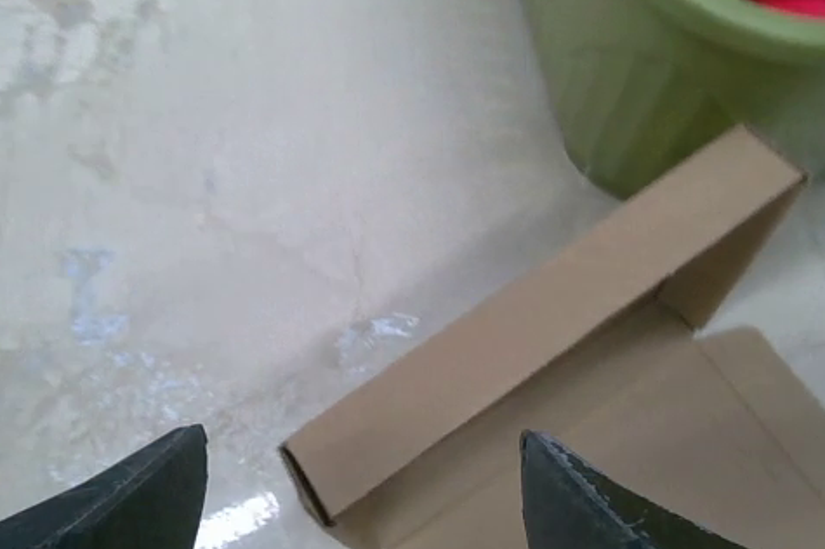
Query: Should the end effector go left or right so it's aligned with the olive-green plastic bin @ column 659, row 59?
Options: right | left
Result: right
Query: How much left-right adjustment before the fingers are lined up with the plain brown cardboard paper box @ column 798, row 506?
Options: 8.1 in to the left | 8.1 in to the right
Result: 8.1 in to the right
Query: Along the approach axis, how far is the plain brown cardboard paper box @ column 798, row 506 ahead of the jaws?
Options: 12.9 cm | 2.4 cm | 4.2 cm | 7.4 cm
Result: 7.4 cm
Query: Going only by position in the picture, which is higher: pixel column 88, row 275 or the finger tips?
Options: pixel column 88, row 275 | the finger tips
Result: pixel column 88, row 275
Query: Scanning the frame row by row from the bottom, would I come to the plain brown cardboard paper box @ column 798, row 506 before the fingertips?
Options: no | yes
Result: yes
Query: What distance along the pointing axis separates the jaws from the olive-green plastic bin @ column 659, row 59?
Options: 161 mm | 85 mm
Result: 161 mm
